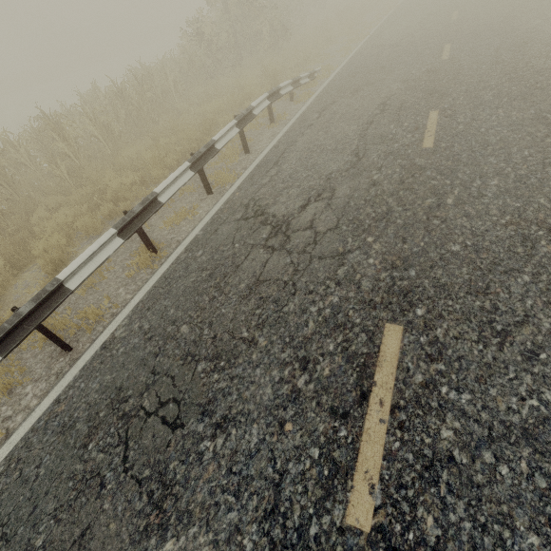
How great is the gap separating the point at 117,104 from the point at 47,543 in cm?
1271

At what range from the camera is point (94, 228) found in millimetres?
6633

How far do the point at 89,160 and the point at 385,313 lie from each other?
35.9 feet

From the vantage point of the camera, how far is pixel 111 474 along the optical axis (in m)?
2.80

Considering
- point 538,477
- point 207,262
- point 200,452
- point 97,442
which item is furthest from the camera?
point 207,262

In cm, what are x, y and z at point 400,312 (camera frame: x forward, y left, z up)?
(325, -135, -39)

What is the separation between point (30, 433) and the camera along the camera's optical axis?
338cm

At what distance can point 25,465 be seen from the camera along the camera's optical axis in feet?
10.2

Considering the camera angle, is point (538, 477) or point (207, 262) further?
point (207, 262)

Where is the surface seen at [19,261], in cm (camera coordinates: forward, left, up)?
(662, 551, 30)

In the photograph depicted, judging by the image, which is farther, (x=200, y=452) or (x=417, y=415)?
(x=200, y=452)

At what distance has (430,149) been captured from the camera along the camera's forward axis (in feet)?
18.1

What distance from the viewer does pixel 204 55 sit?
588 inches

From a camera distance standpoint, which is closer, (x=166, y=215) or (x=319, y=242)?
(x=319, y=242)

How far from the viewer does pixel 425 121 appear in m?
6.40

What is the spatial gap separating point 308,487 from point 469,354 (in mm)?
1838

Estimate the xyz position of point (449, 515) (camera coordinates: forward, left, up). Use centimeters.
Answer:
(205, -119, -163)

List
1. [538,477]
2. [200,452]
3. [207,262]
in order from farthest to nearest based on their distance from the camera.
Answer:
[207,262], [200,452], [538,477]

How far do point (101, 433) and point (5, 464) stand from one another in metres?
1.09

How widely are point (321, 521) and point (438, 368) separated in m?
1.59

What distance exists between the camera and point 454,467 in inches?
87.5
